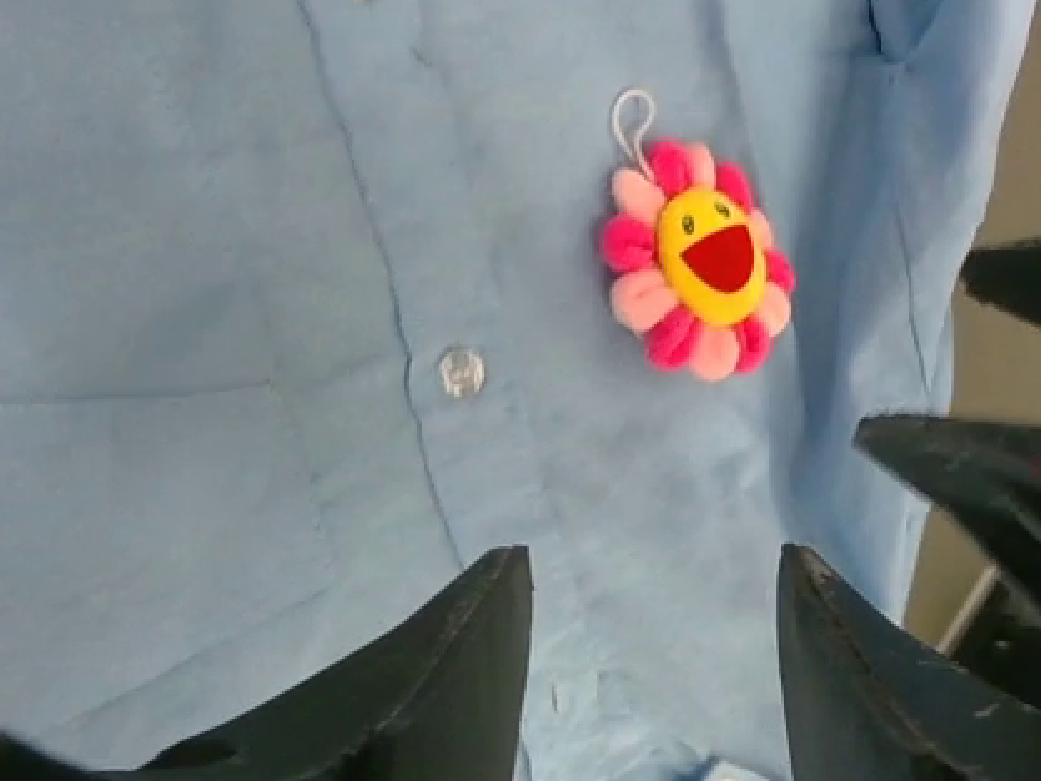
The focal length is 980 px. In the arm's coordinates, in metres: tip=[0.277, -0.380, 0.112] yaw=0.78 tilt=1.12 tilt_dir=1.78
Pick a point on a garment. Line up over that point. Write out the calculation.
Garment: pixel (225, 335)
Where the gripper would land: (342, 530)
Error right in the picture ≈ -0.026 m
Error up in the picture ≈ 0.040 m
Picture right, in the arm's axes = (cos(yaw), sin(yaw)) = (cos(0.78), sin(0.78)) = (0.711, 0.703)
Picture up, in the arm's axes = (-sin(yaw), cos(yaw)) = (-0.703, 0.711)
Move = error right × picture right + error up × picture up = -0.026 × (0.711, 0.703) + 0.040 × (-0.703, 0.711) = (-0.047, 0.010) m
New position = tip + move = (0.277, -0.380) + (-0.047, 0.010) = (0.230, -0.370) m
Length of the move = √((-0.047)² + 0.010²) = 0.048 m
Already lined up (within 0.02 m)? 0.048 ≥ 0.02, so no
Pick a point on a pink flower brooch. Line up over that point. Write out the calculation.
Pink flower brooch: pixel (705, 285)
Where the gripper would land: (342, 530)
Error right in the picture ≈ 0.102 m
Error up in the picture ≈ 0.062 m
Picture right, in the arm's axes = (cos(yaw), sin(yaw)) = (cos(0.78), sin(0.78)) = (0.711, 0.703)
Picture up, in the arm's axes = (-sin(yaw), cos(yaw)) = (-0.703, 0.711)
Move = error right × picture right + error up × picture up = 0.102 × (0.711, 0.703) + 0.062 × (-0.703, 0.711) = (0.029, 0.116) m
New position = tip + move = (0.277, -0.380) + (0.029, 0.116) = (0.306, -0.264) m
Length of the move = √(0.029² + 0.116²) = 0.120 m
Already lined up (within 0.02 m)? 0.120 ≥ 0.02, so no
